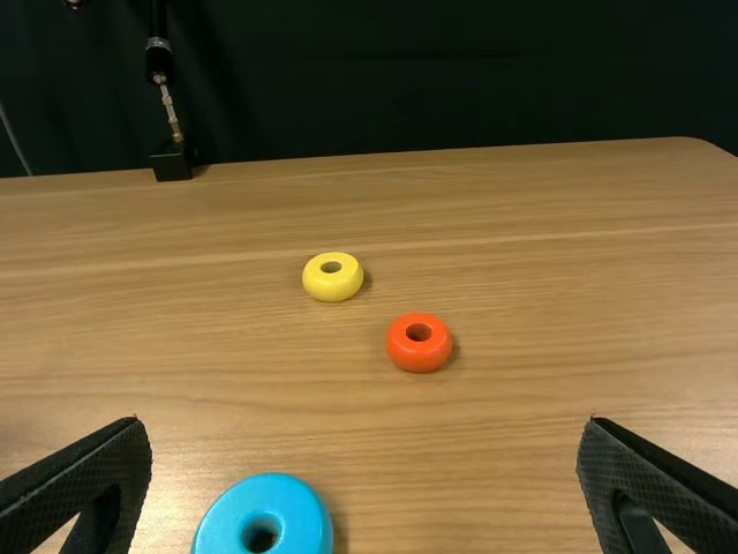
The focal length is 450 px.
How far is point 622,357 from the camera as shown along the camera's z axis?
0.966ft

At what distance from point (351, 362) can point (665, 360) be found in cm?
20.7

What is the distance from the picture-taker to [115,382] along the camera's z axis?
301 millimetres

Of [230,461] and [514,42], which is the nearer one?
[230,461]

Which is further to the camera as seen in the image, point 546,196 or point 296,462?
point 546,196

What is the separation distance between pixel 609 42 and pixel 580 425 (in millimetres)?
594

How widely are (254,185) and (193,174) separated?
0.321 ft

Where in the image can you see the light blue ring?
(301,525)

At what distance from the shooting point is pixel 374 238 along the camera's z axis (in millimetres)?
429

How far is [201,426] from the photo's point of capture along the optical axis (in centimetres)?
26.9

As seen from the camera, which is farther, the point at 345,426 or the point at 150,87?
the point at 150,87

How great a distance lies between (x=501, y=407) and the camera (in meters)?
0.27

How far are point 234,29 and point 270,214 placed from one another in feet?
1.07

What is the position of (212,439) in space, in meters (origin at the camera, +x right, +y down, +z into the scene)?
(-0.088, 0.094, 0.262)

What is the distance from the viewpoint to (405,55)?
636mm

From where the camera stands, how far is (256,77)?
0.66 meters

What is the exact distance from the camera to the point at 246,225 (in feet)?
1.52

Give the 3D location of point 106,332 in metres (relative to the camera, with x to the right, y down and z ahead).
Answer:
(-0.197, 0.042, 0.343)
